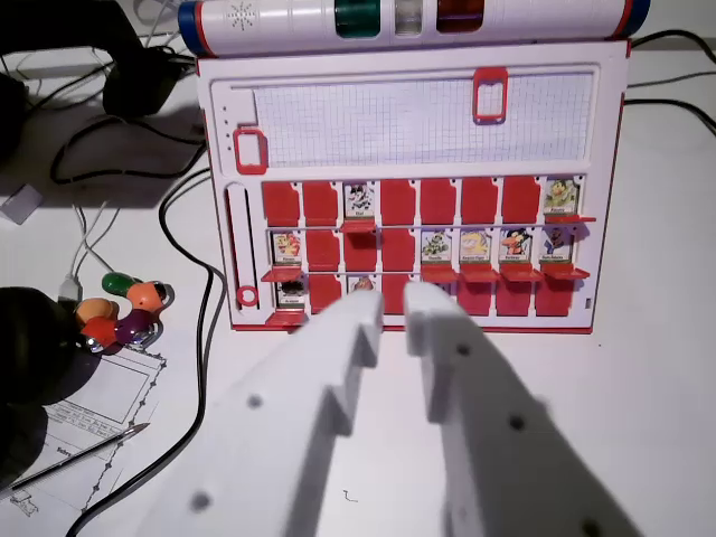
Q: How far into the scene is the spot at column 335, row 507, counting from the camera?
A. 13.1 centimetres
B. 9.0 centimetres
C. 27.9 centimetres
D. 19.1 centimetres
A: C. 27.9 centimetres
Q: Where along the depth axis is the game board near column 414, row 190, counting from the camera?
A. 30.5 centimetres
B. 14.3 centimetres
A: A. 30.5 centimetres
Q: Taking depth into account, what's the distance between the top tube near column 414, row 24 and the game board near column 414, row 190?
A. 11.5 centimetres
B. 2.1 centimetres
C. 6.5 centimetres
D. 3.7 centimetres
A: A. 11.5 centimetres
